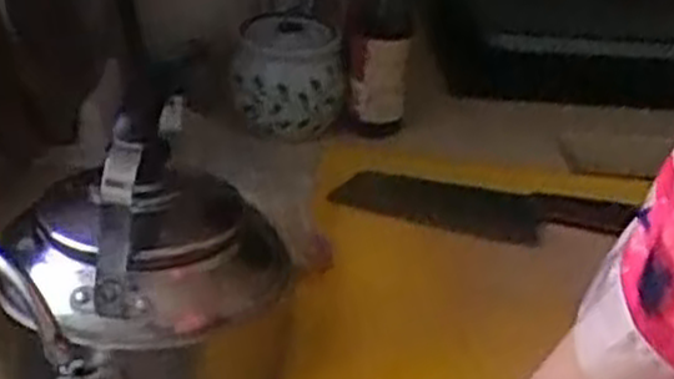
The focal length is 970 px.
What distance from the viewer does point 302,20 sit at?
3.246ft

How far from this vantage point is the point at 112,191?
49.6 centimetres

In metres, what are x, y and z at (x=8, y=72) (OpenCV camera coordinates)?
(-0.330, -0.117, 0.959)

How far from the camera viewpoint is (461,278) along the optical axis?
0.767 metres

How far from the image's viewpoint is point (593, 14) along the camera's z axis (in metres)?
1.517

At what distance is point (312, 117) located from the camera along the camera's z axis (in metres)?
0.966

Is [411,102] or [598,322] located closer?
[598,322]

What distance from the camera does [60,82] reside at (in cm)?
100.7

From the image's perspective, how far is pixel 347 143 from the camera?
38.92 inches

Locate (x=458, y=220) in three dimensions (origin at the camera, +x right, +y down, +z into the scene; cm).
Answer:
(10.5, 2.7, 84.7)

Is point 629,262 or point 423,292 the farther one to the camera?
point 423,292

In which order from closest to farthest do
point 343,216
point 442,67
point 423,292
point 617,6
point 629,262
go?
point 629,262, point 423,292, point 343,216, point 442,67, point 617,6

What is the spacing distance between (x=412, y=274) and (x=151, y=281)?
0.282 metres

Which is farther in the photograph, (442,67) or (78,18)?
(442,67)

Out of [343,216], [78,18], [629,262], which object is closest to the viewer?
[629,262]

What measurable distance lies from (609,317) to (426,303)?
15.14 inches

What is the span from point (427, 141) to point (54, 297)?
0.539 metres

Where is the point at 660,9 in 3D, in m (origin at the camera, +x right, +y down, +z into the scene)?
(0.499, -0.278, 1.531)

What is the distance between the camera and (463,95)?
107.6cm

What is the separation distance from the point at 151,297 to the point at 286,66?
18.18 inches

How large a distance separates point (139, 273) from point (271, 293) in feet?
0.284

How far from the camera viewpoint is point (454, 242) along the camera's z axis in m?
0.816

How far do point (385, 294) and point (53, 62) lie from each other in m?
0.461
